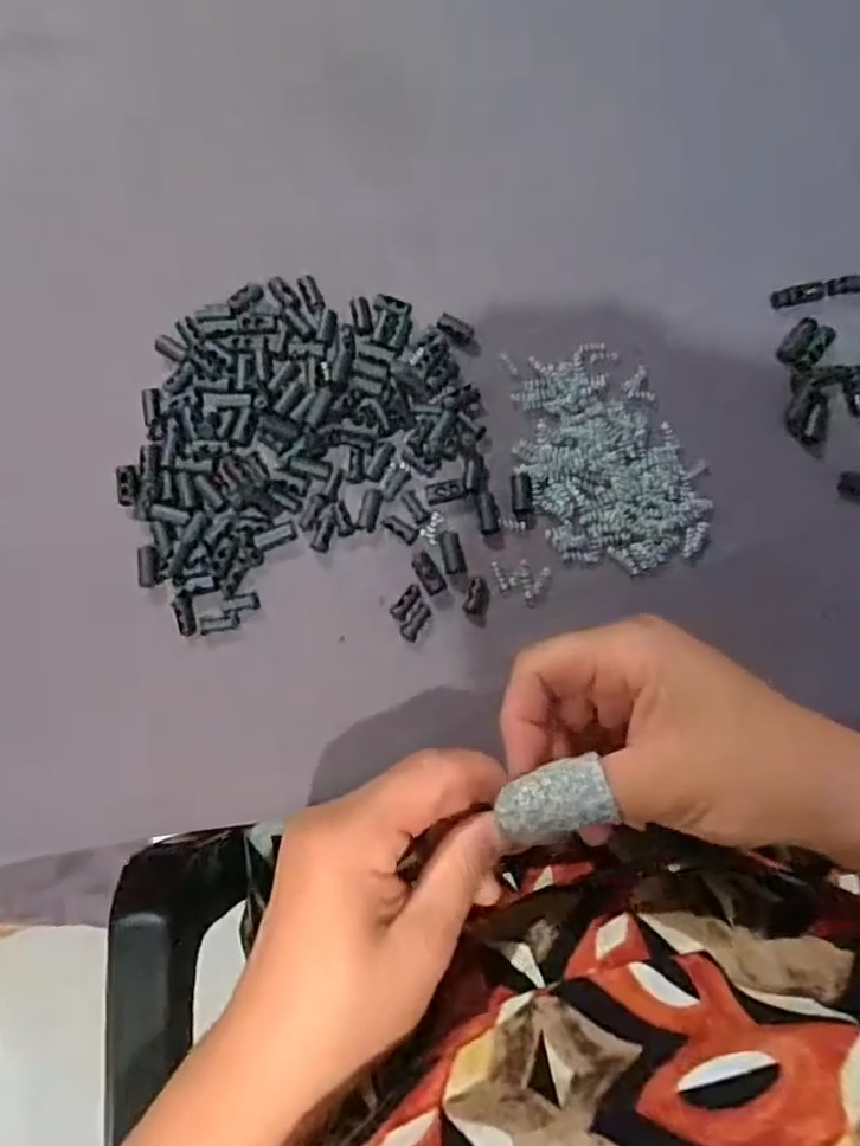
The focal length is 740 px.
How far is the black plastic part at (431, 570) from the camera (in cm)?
34.0
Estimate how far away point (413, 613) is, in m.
0.335
